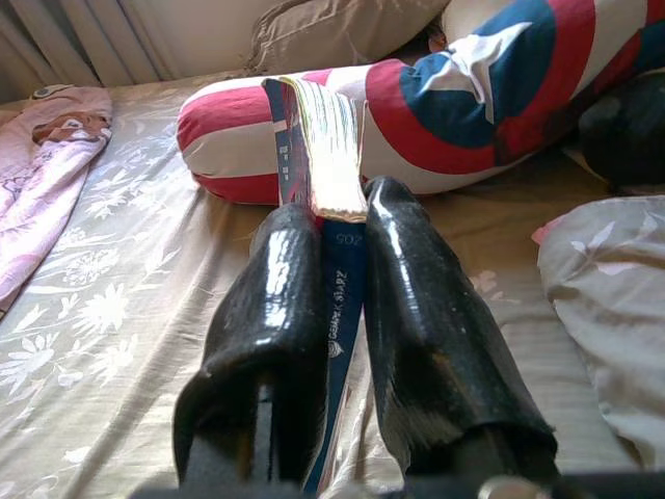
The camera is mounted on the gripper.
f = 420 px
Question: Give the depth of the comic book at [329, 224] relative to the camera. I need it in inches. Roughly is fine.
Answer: 3

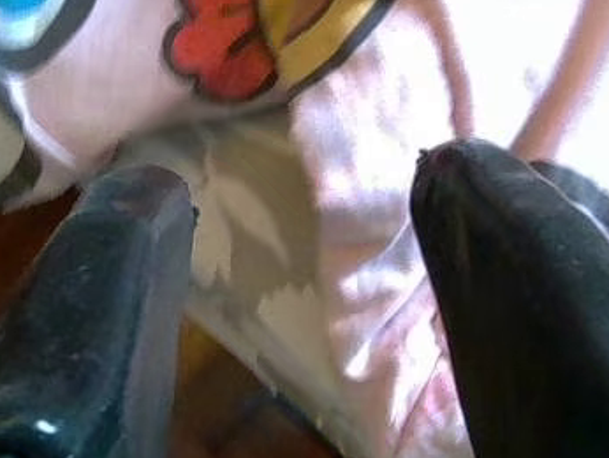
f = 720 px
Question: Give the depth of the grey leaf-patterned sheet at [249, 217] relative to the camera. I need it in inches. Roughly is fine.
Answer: 11

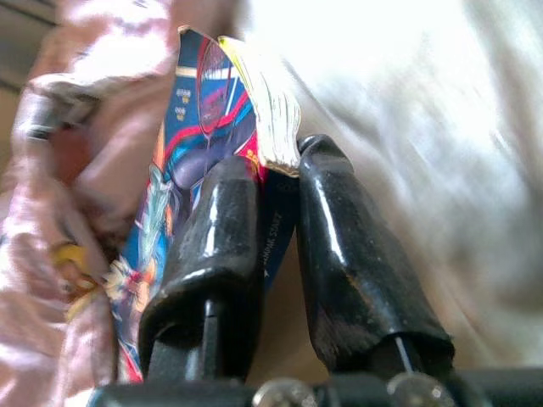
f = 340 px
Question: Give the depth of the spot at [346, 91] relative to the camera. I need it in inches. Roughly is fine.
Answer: 6

